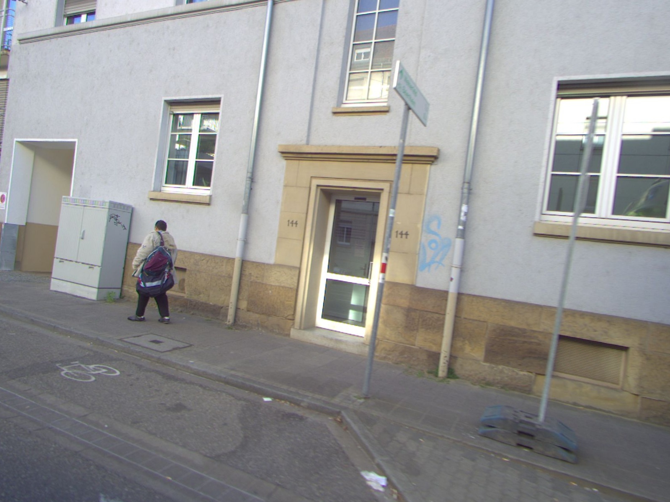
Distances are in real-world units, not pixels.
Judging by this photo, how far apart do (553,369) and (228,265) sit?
516 centimetres

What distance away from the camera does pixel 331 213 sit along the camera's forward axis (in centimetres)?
698

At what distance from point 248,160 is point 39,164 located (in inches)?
277

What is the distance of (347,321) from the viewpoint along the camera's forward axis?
8.18 metres

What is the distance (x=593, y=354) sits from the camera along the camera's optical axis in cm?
500

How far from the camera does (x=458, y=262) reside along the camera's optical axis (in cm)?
547

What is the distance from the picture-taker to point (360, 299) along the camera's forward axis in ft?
26.7

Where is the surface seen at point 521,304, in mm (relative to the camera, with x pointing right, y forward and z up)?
(2371, 5226, -659)

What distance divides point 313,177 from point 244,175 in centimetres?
137

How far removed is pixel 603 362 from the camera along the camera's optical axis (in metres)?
4.96

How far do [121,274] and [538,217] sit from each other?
7.44 metres

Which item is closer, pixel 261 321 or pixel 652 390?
pixel 652 390

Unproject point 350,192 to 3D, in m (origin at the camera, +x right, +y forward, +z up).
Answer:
(0.24, 6.43, 0.88)

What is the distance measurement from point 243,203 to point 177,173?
2.57 metres

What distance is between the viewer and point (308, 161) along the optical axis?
6.65m

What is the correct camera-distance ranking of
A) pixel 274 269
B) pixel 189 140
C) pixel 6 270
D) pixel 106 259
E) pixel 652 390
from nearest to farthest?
pixel 652 390 → pixel 274 269 → pixel 106 259 → pixel 189 140 → pixel 6 270

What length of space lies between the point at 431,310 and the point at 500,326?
35.4 inches

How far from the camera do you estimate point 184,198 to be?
7624mm

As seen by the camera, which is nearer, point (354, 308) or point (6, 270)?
point (354, 308)

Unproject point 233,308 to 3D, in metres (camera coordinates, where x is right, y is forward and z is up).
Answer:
(-1.70, 6.94, -0.93)

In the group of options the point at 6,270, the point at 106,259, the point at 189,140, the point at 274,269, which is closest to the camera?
the point at 274,269

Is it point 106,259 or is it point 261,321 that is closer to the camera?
point 261,321

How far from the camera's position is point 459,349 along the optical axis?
216 inches
